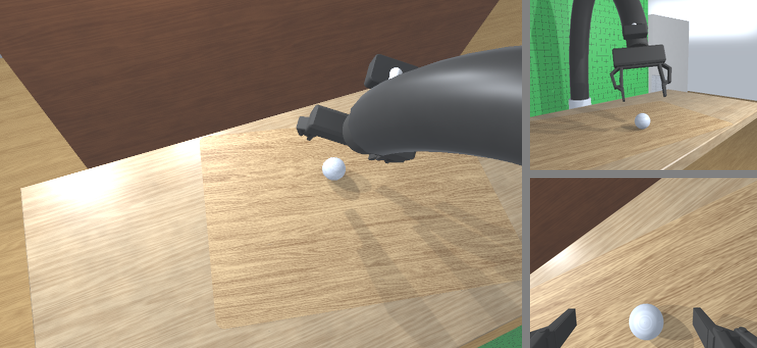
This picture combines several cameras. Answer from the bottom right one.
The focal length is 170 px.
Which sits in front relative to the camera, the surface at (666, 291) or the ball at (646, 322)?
The ball at (646, 322)

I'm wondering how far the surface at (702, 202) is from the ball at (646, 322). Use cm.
20.3 centimetres

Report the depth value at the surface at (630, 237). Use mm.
265 millimetres

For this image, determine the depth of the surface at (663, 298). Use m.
0.236 metres

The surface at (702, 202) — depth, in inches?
10.6 inches

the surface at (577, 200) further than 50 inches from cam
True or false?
False

